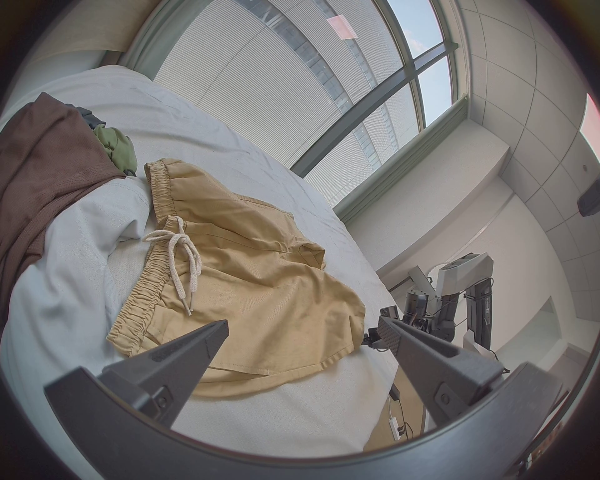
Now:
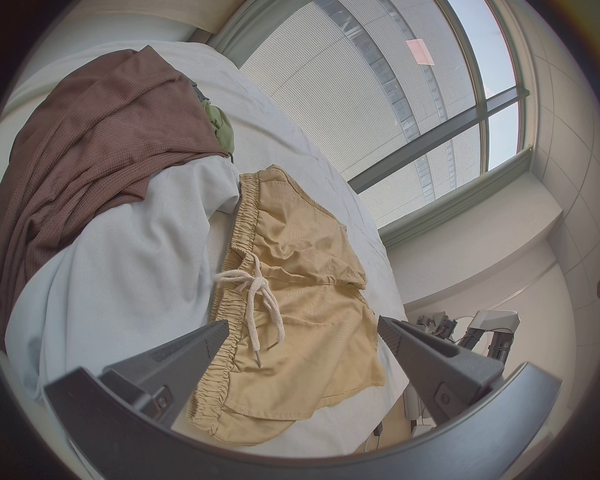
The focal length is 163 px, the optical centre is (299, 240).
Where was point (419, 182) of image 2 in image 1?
[362, 153]
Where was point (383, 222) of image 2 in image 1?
[337, 200]
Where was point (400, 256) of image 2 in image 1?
[361, 227]
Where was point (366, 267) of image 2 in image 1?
[324, 246]
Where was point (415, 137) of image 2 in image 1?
[348, 109]
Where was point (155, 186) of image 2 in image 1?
[50, 236]
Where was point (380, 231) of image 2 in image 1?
[335, 209]
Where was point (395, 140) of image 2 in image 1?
[328, 116]
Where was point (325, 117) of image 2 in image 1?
[252, 108]
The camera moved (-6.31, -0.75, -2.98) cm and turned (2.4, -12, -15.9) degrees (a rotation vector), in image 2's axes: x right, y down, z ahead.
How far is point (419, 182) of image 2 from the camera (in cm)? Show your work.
Match in image 1: (362, 153)
Lens distortion: too large to triangulate
Depth by eye ~ 140.8 cm
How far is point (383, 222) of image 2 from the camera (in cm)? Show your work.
Match in image 1: (337, 200)
Lens distortion: too large to triangulate
Depth by eye ~ 184.6 cm
